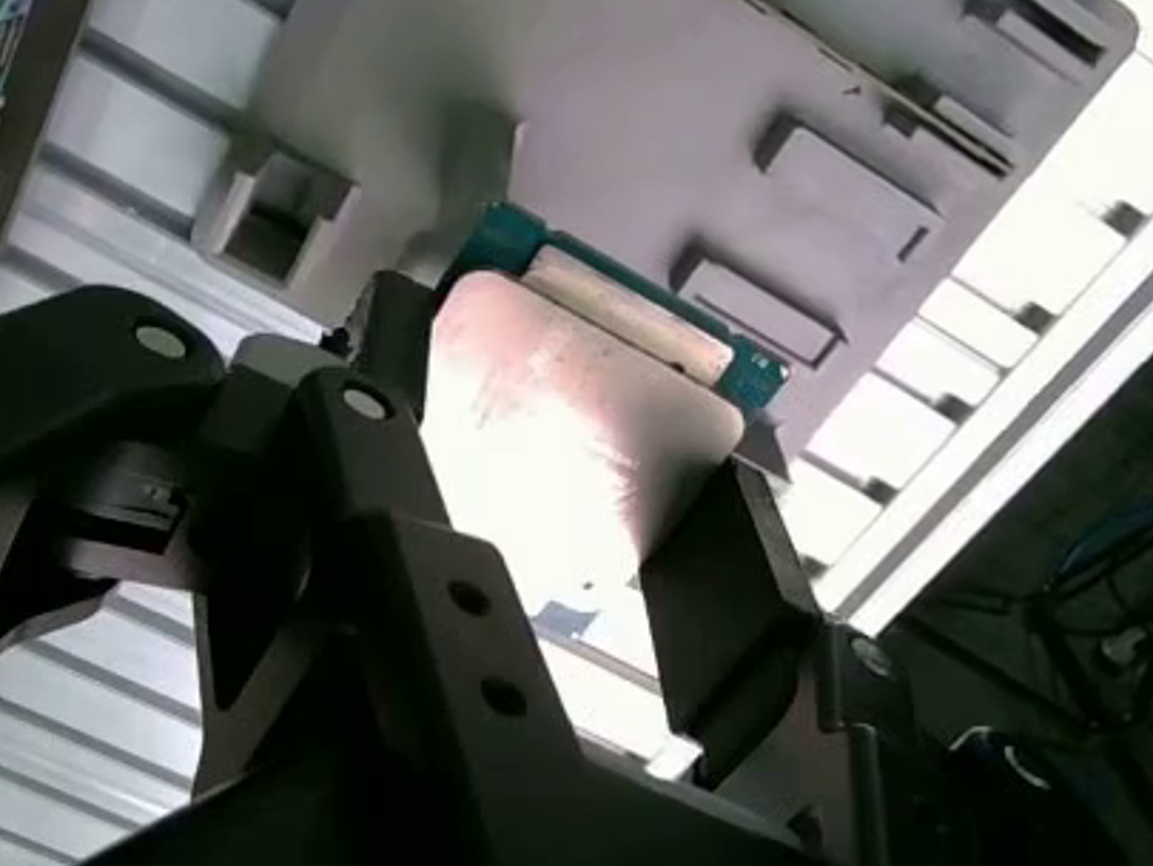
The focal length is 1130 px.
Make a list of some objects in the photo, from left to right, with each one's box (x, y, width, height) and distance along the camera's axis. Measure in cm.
1. black cable: [928, 587, 97, 28]; 135.7 cm
2. black cable: [1025, 601, 94, 131]; 117.4 cm

